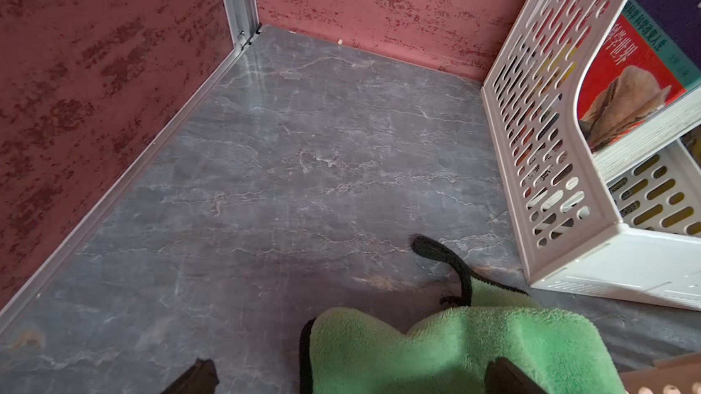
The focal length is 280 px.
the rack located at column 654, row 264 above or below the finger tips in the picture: Above.
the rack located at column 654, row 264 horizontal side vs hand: Right.
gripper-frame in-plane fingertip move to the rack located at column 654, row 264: Right 203 millimeters / down 24 millimeters.
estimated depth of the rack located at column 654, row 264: 186 millimeters.
